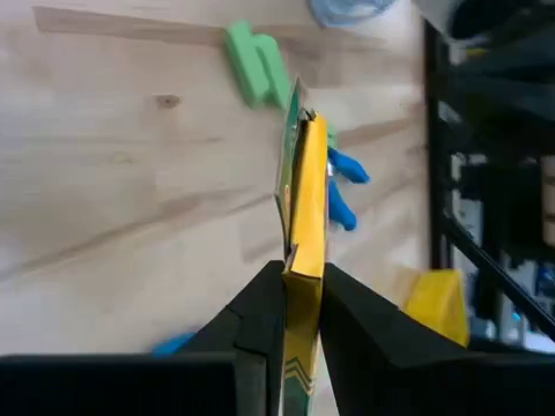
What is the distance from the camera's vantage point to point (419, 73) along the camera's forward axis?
561mm

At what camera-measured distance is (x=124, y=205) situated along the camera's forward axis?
0.211 m

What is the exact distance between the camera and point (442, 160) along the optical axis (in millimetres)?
611

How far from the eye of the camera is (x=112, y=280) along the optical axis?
208 millimetres

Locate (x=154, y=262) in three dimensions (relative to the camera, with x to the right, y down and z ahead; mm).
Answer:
(-76, 34, 228)

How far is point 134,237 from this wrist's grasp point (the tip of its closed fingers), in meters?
0.141

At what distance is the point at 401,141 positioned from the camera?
20.72 inches

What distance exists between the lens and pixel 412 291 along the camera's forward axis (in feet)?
1.933

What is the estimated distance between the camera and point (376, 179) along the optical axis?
471mm

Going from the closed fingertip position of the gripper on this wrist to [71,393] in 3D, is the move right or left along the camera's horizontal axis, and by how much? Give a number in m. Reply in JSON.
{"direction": "left", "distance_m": 0.027}

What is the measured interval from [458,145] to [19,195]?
60.3cm

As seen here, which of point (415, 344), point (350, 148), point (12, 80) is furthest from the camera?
point (350, 148)

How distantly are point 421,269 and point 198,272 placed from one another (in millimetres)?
469

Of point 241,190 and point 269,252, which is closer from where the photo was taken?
point 241,190

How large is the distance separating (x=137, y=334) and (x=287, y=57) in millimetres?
247

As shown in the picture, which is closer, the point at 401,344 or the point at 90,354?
the point at 401,344

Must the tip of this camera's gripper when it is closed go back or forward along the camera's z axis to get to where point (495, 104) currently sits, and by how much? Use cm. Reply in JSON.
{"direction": "forward", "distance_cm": 6.8}

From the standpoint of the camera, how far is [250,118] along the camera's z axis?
0.289 metres

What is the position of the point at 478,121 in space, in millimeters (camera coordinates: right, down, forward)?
(101, -43, 191)

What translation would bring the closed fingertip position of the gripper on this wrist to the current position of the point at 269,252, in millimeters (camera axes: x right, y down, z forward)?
(-13, 17, 207)

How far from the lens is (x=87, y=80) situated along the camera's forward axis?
19.2cm

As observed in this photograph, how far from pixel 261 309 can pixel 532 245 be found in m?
0.196

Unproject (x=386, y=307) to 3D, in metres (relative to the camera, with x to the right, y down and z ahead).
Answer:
(0.022, 0.020, 0.076)

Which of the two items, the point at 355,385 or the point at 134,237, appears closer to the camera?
the point at 355,385

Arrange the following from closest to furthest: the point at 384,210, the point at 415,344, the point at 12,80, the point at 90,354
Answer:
the point at 415,344 → the point at 12,80 → the point at 90,354 → the point at 384,210

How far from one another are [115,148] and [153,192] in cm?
3.5

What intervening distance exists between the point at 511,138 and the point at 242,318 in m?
0.187
